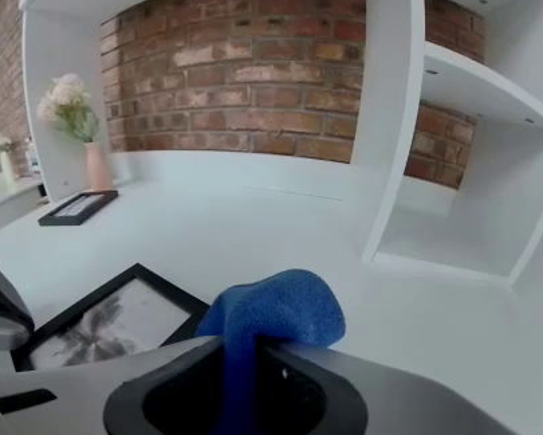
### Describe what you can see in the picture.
A gripper holds a blue cloth over a white surface with black-framed pictures and a pink vase of pale flowers, with white shelving and a brick wall behind.

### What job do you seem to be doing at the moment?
Probably wiping down a surface

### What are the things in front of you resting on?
They are resting on a smooth white surface.

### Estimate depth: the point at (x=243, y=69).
About 0.443 metres.

